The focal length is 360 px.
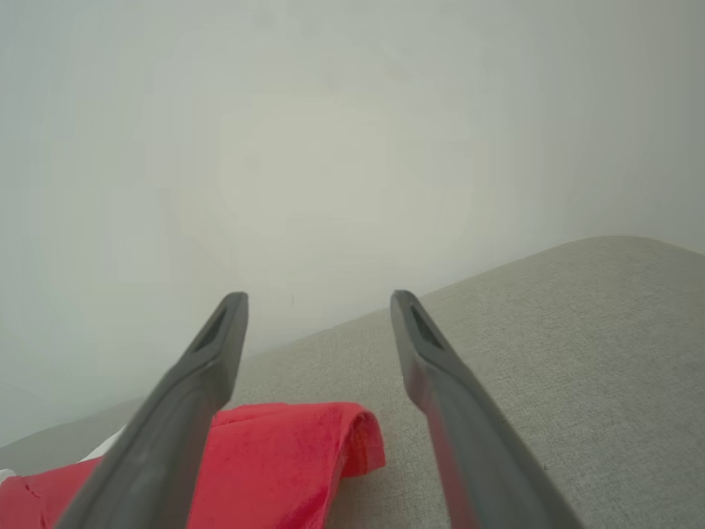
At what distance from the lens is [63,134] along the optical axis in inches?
19.31

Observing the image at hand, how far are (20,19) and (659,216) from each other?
0.960m

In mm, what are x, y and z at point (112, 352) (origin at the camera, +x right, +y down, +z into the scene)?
(-422, 155, 609)

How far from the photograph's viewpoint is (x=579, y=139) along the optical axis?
0.522 m

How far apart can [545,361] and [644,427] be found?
76 millimetres

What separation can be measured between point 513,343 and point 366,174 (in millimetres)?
316

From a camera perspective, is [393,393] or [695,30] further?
[695,30]

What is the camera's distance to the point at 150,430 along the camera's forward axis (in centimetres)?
6.3

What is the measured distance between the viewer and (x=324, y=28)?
46.3 centimetres

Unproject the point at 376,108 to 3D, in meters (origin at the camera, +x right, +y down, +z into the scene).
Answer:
(0.033, -0.216, 0.499)

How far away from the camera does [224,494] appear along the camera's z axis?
20.3 centimetres

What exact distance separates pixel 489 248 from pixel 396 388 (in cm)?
34.3

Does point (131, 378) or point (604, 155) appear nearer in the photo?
point (604, 155)

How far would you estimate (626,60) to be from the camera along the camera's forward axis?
48.7cm

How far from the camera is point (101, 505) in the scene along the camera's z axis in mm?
51

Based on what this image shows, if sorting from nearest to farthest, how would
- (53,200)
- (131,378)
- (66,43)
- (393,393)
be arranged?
(393,393) < (66,43) < (53,200) < (131,378)

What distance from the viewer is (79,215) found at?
0.531 m

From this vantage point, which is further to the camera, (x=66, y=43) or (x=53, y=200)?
(x=53, y=200)

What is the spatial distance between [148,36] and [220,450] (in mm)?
519

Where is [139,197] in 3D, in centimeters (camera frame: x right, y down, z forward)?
(-32.2, -10.2, 52.5)

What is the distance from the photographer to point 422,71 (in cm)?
48.5

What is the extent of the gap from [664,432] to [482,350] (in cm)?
12.8

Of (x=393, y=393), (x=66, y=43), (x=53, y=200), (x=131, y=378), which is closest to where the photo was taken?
(x=393, y=393)
